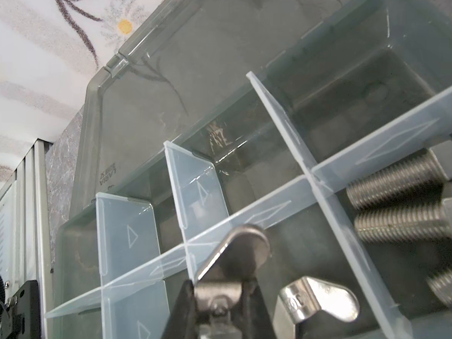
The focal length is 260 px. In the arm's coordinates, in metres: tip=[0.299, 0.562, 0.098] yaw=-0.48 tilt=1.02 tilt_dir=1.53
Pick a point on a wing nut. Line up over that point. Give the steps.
Wing nut: pixel (242, 244)
Spot straight below the gripper: (281, 284)
Gap right in the image ~ 0.018 m (as if seen from straight overhead; perspective puts the point's pixel left of the landing spot)
Gap up in the image ~ 0.015 m
Image right, in the arm's axes = (cos(yaw), sin(yaw)) = (cos(-0.48), sin(-0.48)) = (0.887, -0.462)
Image up, in the arm's axes = (-sin(yaw), cos(yaw)) = (0.462, 0.887)
Move = gap right * image right + gap up * image up = 0.018 * (0.887, -0.462) + 0.015 * (0.462, 0.887) = (0.023, 0.005) m
Goal = tip + move = (0.299, 0.562) + (0.023, 0.005) = (0.322, 0.567) m
Length of the move = sqrt(0.023**2 + 0.005**2) = 0.024 m
Lined up before moving (within 0.02 m)? 0.024 >= 0.02, so no
